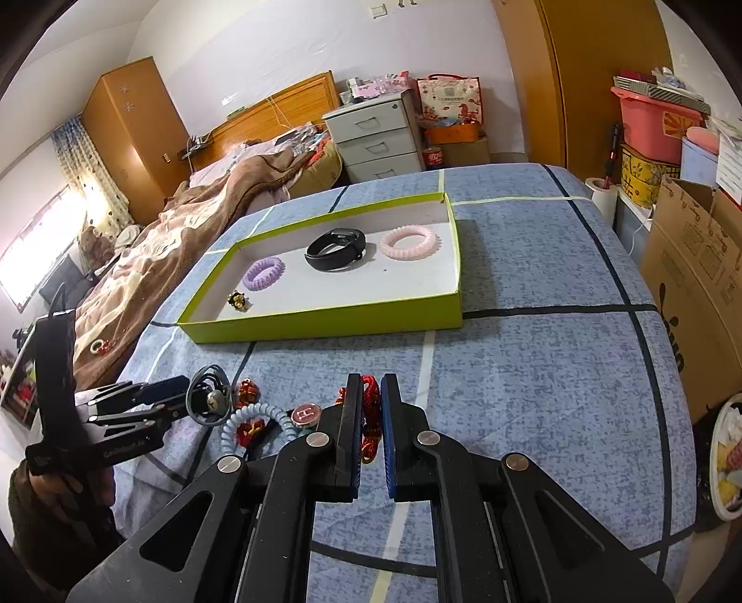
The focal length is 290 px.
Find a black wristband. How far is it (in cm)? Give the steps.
Location: (351, 239)
Endpoints: (308, 263), (364, 235)
Size in pixels = √((364 - 308)² + (263 - 235)²) = 63 px
Physical size ≈ 6.2 cm
Depth = focal length × physical size / size in pixels = 290 × 6.2 / 63 = 28.5 cm
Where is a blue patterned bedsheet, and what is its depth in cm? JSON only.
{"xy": [557, 369], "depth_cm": 14.1}
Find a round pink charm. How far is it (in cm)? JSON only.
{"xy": [305, 415], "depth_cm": 16.8}
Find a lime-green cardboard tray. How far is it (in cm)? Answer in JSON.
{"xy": [429, 312], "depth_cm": 17.9}
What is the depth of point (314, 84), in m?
1.30
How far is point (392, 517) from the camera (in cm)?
11.8
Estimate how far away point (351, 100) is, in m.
1.36
